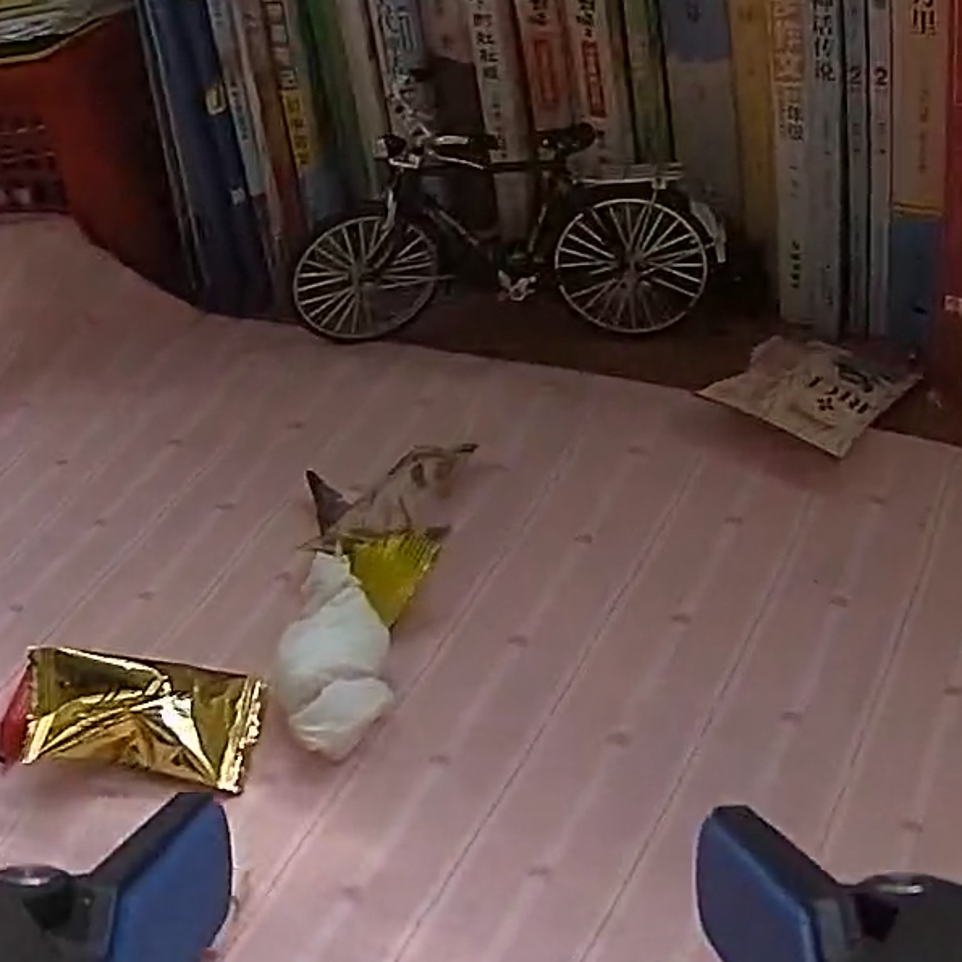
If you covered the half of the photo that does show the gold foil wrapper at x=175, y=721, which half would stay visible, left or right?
right
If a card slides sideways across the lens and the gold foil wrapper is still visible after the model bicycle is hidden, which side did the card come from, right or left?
right
